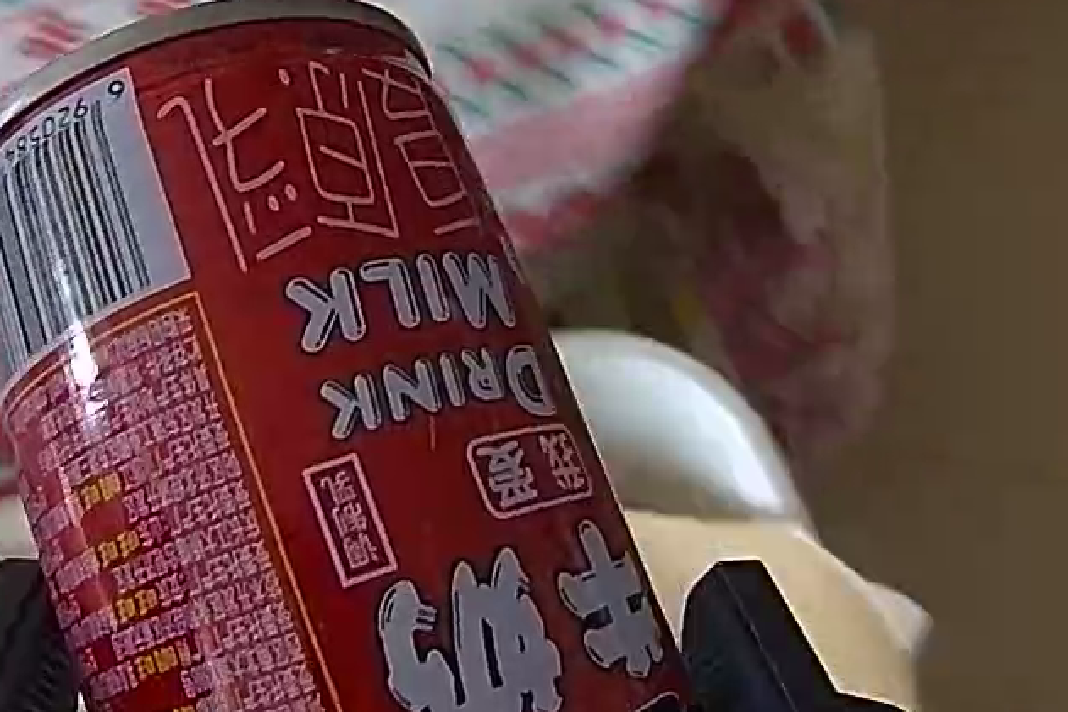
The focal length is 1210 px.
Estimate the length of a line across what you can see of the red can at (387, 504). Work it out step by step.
Physical size ≈ 5.0 cm
Opposite edges: (59, 619), (588, 434)
Apparent size = √((588 − 59)² + (619 − 434)²) = 560 px
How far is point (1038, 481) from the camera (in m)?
0.48
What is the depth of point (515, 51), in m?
0.26
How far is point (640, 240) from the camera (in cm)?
44.1
